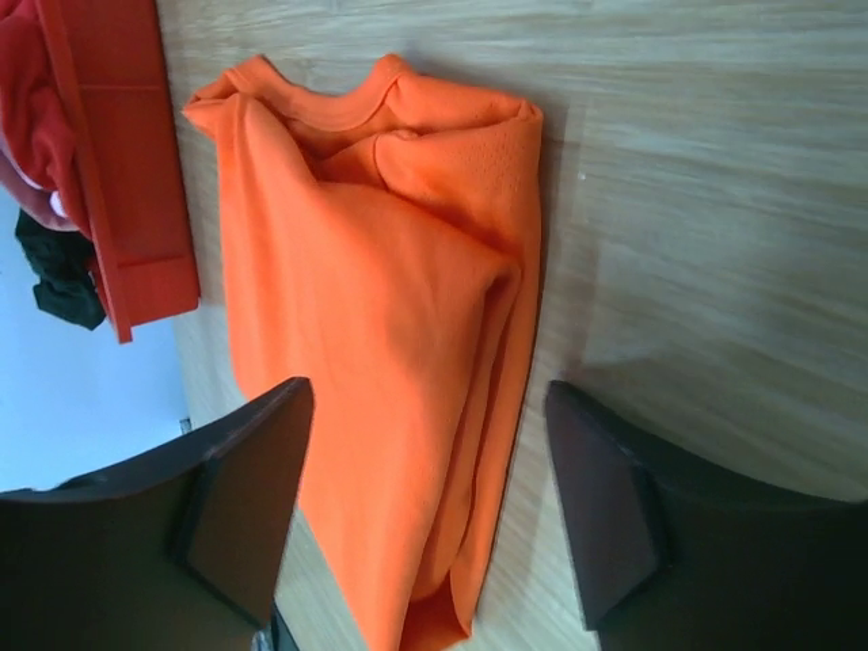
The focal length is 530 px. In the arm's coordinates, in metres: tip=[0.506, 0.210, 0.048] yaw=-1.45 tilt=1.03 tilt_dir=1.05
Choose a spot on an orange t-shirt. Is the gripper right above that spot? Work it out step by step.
Orange t-shirt: pixel (381, 338)
Where the gripper would land: (431, 387)
Error right in the picture ≈ -0.022 m
Error up in the picture ≈ 0.009 m
Picture right, in the arm's axes = (cos(yaw), sin(yaw)) = (cos(-1.45), sin(-1.45)) = (0.121, -0.993)
Picture up, in the arm's axes = (-sin(yaw), cos(yaw)) = (0.993, 0.121)
Move = error right · picture right + error up · picture up = -0.022 · (0.121, -0.993) + 0.009 · (0.993, 0.121) = (0.006, 0.023) m
Target = tip + move = (0.506, 0.210) + (0.006, 0.023) = (0.512, 0.233) m
Distance to move = √(0.006² + 0.023²) = 0.024 m
Lined up (within 0.02 m)? 0.024 ≥ 0.02, so no
